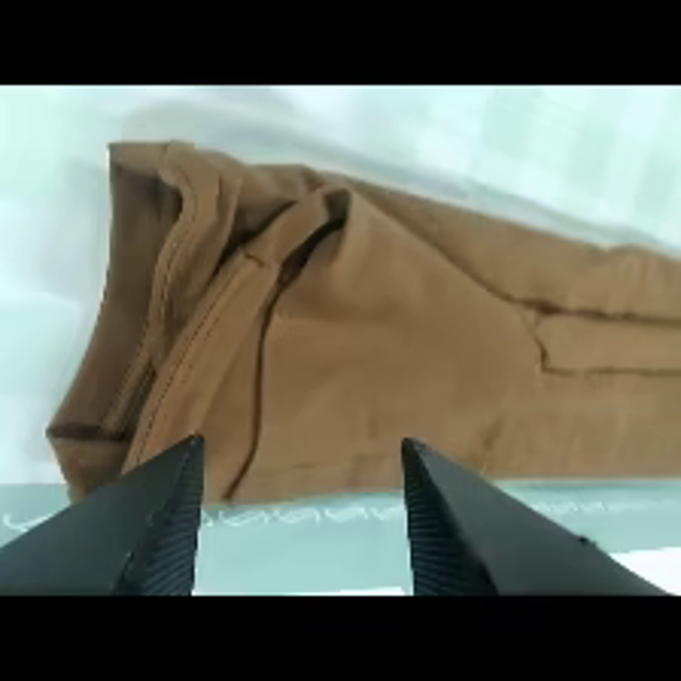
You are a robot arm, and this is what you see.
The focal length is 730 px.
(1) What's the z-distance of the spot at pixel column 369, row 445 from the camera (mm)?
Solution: 399
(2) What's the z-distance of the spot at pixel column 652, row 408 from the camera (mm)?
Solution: 543
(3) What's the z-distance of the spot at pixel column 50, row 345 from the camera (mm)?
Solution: 304
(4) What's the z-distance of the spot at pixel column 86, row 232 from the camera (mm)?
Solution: 298
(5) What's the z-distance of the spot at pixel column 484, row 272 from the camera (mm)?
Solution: 409
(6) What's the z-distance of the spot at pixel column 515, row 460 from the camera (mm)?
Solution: 474
